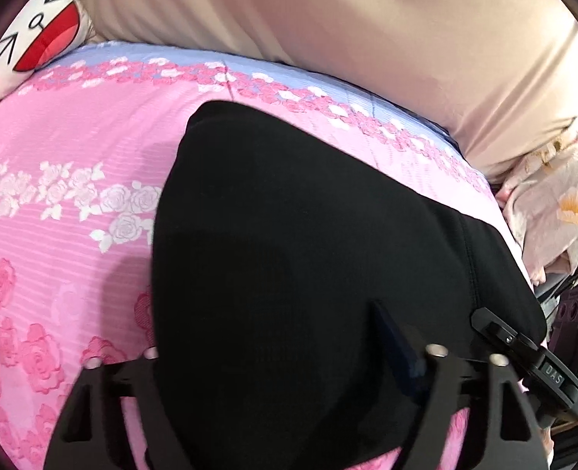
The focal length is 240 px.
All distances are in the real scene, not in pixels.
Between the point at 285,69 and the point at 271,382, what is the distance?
50.2 centimetres

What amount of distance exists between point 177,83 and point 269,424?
0.367 meters

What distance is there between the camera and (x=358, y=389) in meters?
0.088

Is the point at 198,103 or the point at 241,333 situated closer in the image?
the point at 241,333

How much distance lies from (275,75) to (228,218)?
0.392 m

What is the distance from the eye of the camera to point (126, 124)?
0.593ft

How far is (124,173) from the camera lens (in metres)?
0.151

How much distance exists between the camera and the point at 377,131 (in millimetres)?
377

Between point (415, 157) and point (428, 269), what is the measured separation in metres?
0.317

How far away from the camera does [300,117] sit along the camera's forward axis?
0.296 metres

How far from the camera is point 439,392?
0.047 meters

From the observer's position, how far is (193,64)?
306 mm

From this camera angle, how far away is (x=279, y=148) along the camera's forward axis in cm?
13.3

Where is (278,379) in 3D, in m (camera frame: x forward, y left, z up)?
(0.078, 0.004, -0.055)

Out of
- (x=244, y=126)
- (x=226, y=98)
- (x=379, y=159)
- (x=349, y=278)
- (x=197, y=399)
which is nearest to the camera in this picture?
(x=197, y=399)

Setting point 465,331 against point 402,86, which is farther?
point 402,86

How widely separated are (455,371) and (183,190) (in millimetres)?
136

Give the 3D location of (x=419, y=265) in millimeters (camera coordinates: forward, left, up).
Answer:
(137, -85, -20)

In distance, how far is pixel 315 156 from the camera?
14.2 centimetres

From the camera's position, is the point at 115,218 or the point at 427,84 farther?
the point at 427,84

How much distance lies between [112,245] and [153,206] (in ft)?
0.134

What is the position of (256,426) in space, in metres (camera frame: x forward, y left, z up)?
(0.064, 0.012, -0.068)

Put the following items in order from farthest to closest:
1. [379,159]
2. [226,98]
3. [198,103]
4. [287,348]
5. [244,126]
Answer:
1. [379,159]
2. [226,98]
3. [198,103]
4. [244,126]
5. [287,348]
